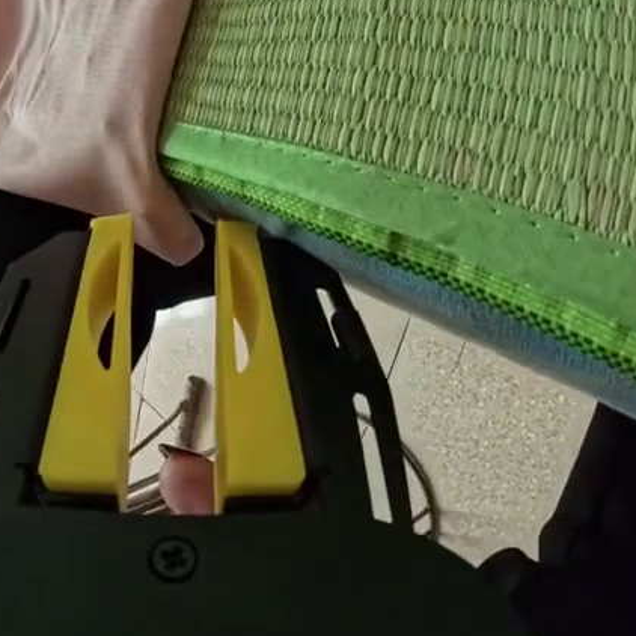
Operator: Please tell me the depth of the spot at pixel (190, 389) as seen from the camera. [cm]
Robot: 126.2 centimeters, roughly.
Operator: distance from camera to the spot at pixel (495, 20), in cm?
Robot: I'd estimate 8.1 centimeters.
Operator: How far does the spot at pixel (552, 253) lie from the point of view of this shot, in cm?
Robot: Around 8.3 centimeters.
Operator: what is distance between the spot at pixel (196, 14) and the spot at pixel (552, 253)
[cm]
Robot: It comes to 14.8 centimeters.
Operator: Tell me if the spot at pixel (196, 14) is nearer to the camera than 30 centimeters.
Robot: Yes
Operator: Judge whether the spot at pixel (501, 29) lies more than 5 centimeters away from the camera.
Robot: Yes
